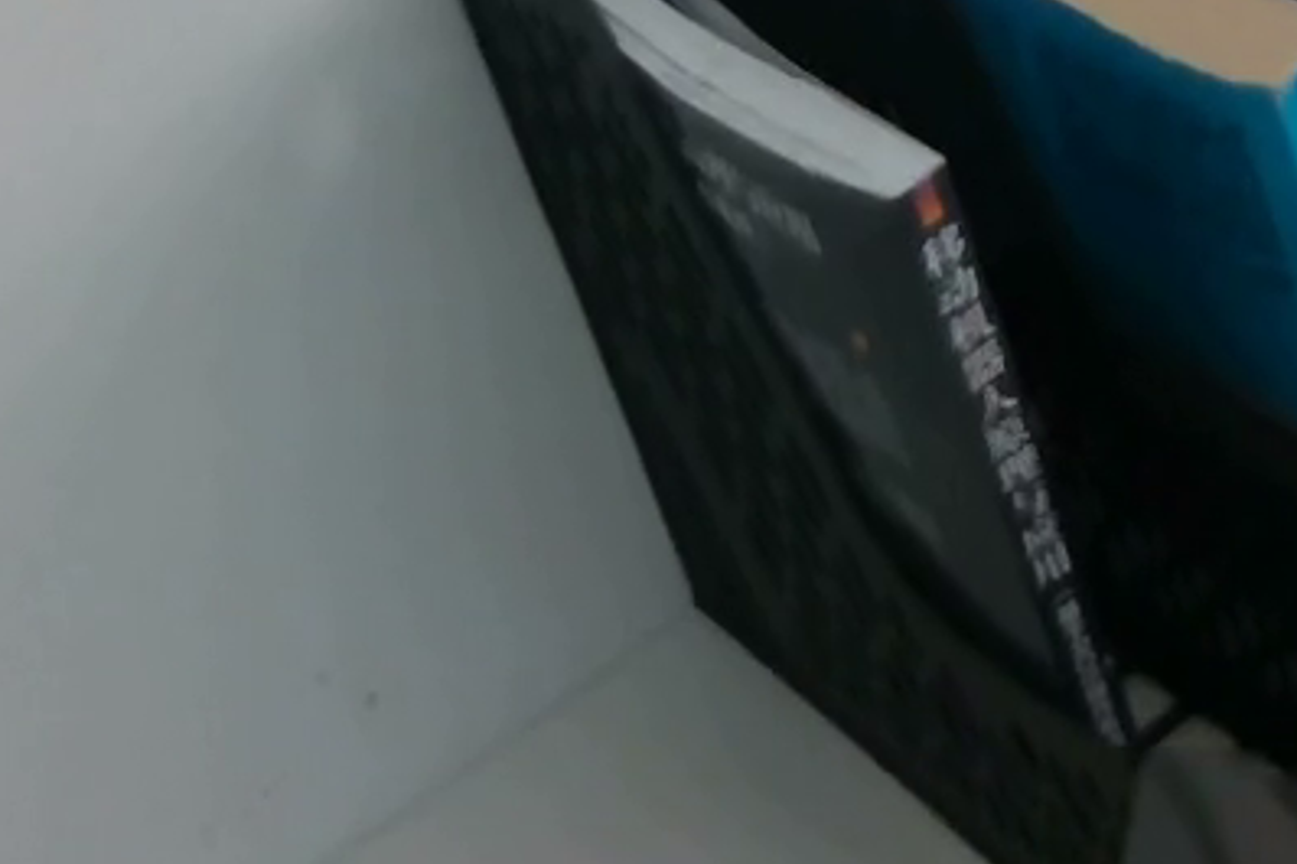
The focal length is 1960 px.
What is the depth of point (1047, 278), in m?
0.518
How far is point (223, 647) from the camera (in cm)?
60.0
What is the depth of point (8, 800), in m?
0.581
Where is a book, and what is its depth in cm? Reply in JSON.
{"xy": [832, 207], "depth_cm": 41.5}
